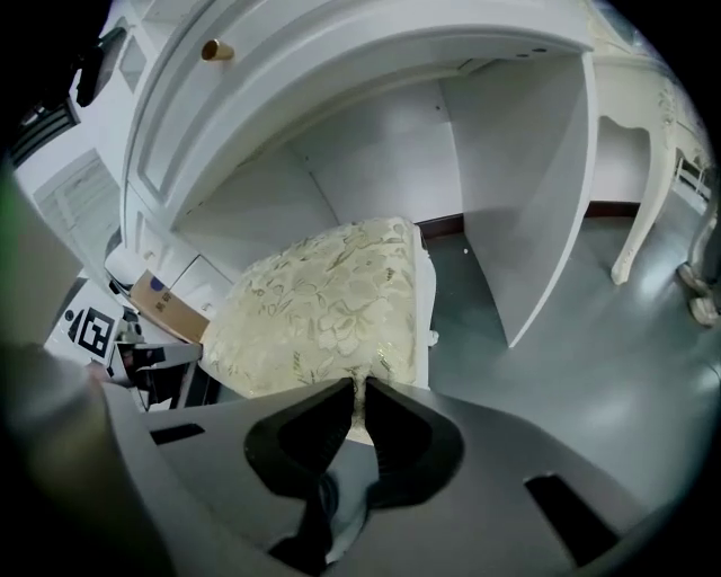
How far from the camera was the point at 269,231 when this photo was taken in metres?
0.433

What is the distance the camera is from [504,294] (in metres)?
0.408

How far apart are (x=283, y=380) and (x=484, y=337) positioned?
0.547 m

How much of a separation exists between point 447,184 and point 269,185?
2.187 feet

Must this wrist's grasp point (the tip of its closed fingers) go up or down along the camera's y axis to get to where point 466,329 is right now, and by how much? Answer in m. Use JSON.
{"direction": "down", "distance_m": 0.071}

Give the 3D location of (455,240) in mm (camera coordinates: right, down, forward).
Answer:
(436, -232, 712)

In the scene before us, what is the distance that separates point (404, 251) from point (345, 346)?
10.2 centimetres

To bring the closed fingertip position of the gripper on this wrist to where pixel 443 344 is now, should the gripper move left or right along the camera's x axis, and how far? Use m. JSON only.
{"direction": "right", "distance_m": 0.265}

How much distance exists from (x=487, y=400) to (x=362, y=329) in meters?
0.479

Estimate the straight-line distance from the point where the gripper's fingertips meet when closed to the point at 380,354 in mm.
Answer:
24

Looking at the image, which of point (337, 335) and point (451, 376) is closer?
point (337, 335)

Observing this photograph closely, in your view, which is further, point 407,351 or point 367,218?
point 367,218

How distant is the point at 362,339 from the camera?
122 millimetres

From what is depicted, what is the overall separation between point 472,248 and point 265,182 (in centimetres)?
80.8

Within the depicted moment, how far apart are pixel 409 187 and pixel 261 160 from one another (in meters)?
0.560

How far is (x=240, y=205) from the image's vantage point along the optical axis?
34.7 centimetres

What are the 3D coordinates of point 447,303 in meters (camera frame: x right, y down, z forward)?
(0.308, 0.046, 0.567)

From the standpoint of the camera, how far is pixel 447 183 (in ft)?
1.934

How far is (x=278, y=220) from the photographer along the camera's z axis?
1.532ft

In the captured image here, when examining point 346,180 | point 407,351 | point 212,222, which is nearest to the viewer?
point 407,351

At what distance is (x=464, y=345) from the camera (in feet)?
1.510

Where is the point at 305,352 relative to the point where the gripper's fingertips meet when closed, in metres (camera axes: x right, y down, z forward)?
(-0.038, -0.003, 0.023)

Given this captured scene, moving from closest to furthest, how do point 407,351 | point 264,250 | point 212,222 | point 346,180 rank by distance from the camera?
point 407,351 → point 212,222 → point 264,250 → point 346,180

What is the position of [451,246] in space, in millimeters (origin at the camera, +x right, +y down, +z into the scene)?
(406, -201, 705)

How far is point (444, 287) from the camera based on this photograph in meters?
0.611

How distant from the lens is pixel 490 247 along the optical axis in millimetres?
453
